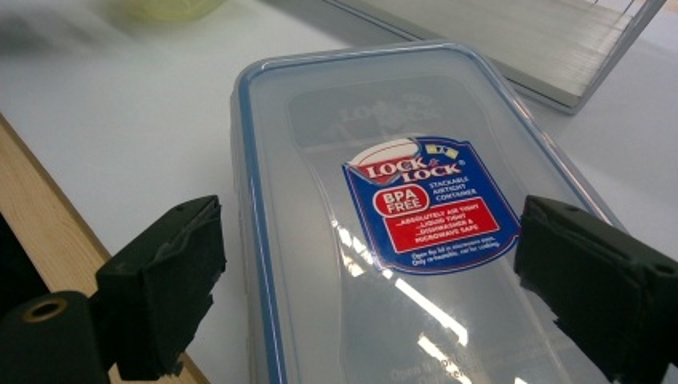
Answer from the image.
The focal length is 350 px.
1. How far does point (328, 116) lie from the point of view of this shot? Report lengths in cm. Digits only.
14
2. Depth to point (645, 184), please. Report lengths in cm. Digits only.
22
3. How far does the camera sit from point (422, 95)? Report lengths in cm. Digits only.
15
